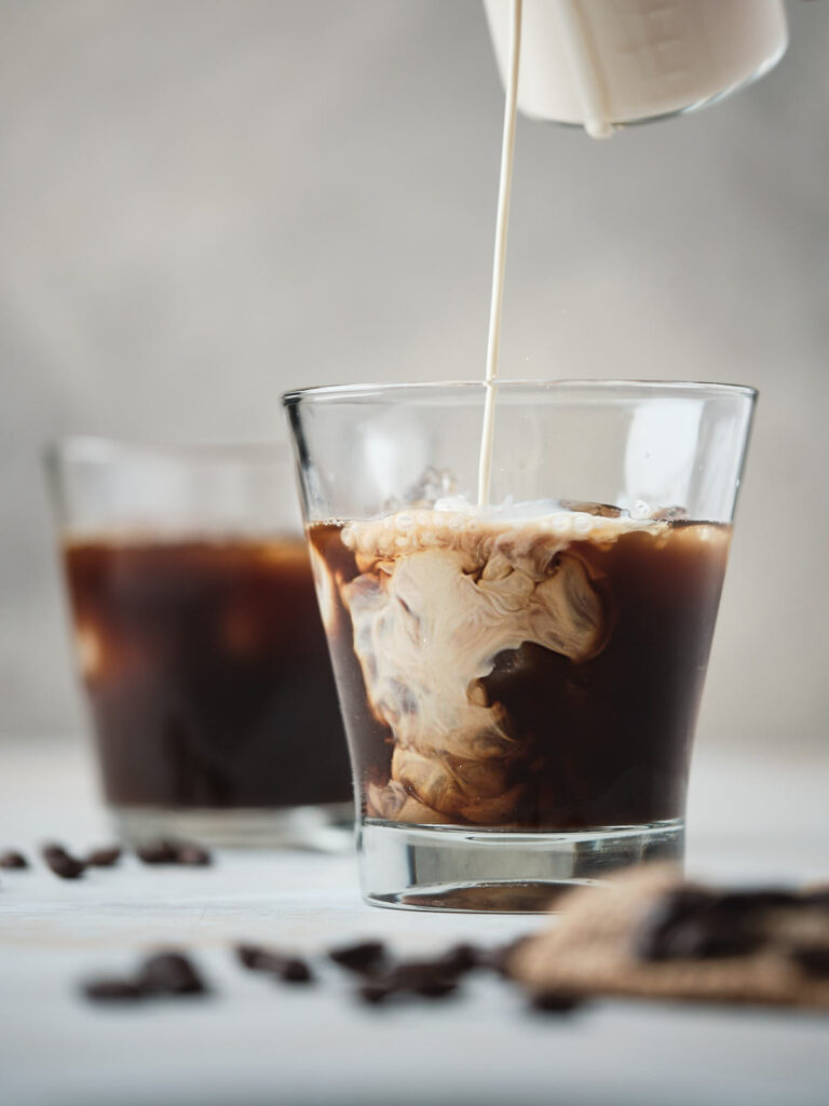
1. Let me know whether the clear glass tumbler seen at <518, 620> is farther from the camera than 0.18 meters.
Yes
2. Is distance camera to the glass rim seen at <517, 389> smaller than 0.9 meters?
Yes
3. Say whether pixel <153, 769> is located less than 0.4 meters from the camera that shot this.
No
